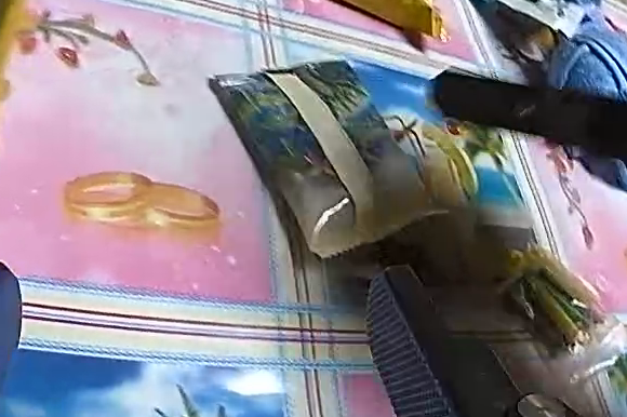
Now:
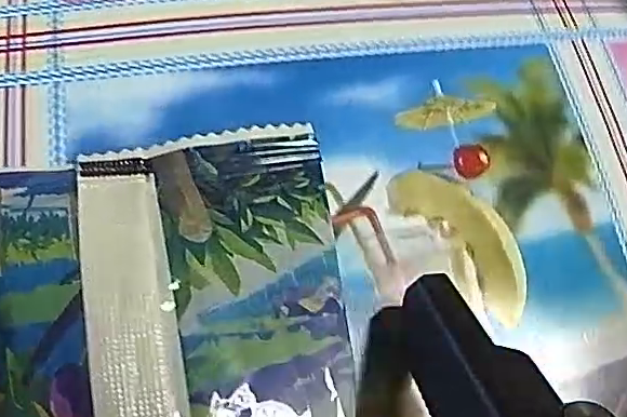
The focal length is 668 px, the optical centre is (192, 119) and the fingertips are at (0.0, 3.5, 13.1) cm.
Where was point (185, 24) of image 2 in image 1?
[338, 36]
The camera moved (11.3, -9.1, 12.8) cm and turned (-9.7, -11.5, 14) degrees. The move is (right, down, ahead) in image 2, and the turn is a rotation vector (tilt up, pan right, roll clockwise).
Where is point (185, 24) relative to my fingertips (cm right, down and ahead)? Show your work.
Match in image 1: (338, 36)
Lens distortion: small
Without the rotation = (338, 36) rotated by (9.7, 11.5, -14) degrees = (453, -146)
Disparity in x = 453 - 185 = 268 px
Pixels from centre = 453 - 192 = 261 px
Depth = (focal length × move right - pixels from centre × move ahead) / disparity = (668 × 11.3 - 261 × 12.8) / 268 = (7548.4 - 3340.8) / 268 = 4207.6 / 268 = 15.7 cm
Right of the camera = (x - centre x) × depth / focal length = (185 - 192) × 15.7 / 668 = -0.2 cm
Down from the camera = (y - centre y) × depth / focal length = (24 - 119) × 15.7 / 668 = -2.2 cm
Offset = (right, down, depth) - fingertips = (-0.2, -2.2, 15.7) - (0.0, 3.5, 13.1) = (-0.2, -5.7, 2.6) cm
Would closing now pinch that exact spot? no
